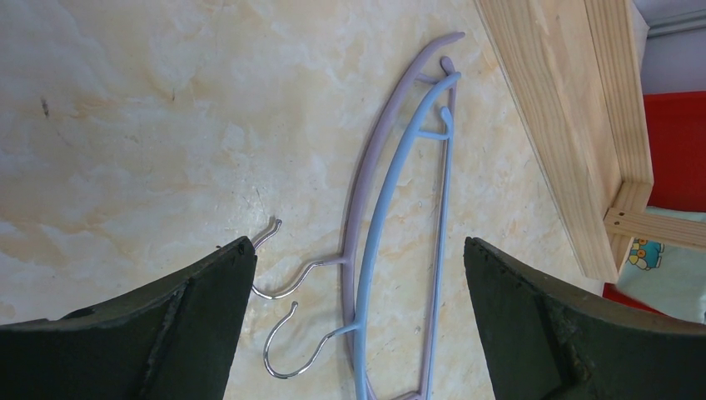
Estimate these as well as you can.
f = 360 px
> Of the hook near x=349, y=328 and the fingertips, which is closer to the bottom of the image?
the hook near x=349, y=328
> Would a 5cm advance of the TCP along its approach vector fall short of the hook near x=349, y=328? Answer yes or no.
no
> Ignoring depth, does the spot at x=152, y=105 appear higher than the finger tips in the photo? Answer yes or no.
yes
